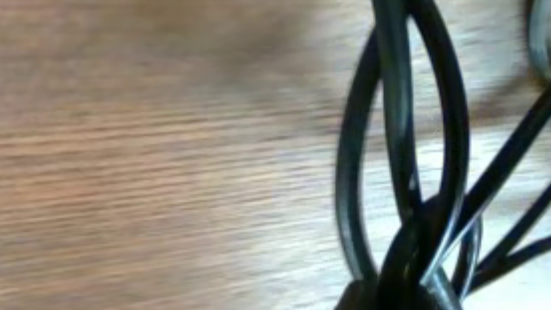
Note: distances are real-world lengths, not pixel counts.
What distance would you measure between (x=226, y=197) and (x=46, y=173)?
0.036 metres

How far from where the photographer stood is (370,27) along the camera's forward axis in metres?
0.124

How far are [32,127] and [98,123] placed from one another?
0.034ft

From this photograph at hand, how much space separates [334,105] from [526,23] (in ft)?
0.151

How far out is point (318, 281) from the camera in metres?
0.177

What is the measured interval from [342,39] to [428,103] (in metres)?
0.030

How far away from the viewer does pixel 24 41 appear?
110mm

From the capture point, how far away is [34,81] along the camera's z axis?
0.116 meters

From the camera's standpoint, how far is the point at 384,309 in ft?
0.277

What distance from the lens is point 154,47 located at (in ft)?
0.381

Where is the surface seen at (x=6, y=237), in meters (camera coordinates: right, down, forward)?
(-0.050, 0.015, 0.138)

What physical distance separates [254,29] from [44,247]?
0.063 m

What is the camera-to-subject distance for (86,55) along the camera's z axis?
0.376 feet

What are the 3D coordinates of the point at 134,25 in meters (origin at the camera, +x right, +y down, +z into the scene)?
(-0.023, -0.022, 0.113)

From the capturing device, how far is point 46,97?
4.66 inches

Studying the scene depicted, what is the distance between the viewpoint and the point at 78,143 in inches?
4.99

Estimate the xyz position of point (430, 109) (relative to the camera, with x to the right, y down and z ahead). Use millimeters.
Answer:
(35, -10, 144)
